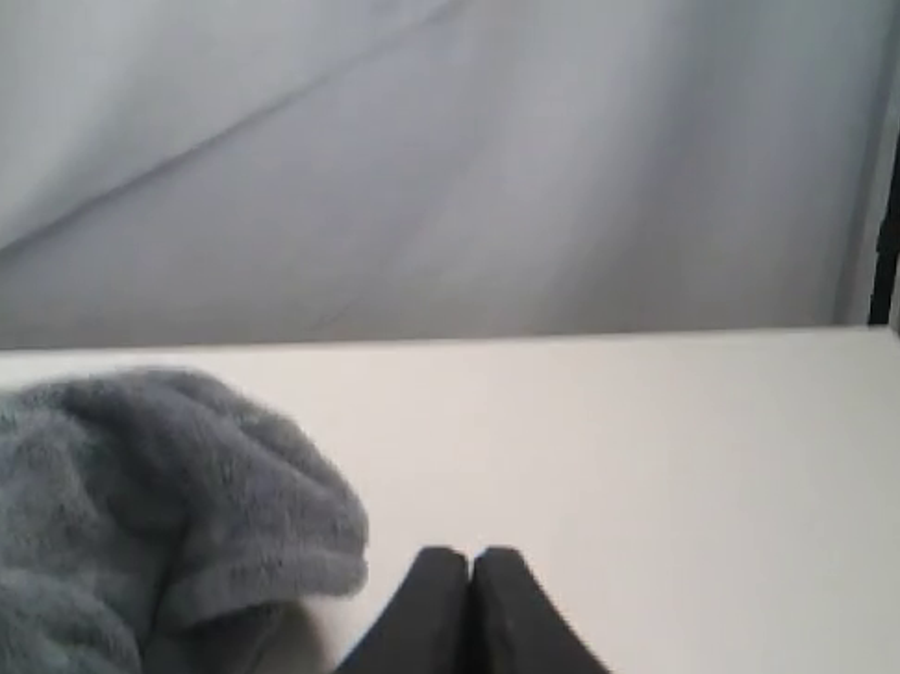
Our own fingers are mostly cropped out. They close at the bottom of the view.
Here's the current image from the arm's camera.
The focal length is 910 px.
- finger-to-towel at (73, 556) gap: 0.260 meters
